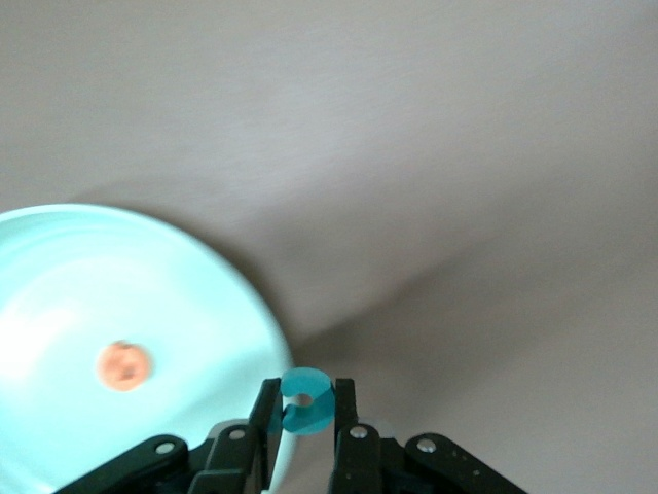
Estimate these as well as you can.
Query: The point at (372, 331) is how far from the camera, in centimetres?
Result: 21.6
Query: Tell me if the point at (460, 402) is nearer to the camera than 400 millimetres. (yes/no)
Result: yes
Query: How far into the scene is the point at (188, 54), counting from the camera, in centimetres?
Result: 19.2
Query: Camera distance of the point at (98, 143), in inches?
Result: 7.8
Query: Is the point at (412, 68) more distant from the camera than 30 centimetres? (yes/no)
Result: no
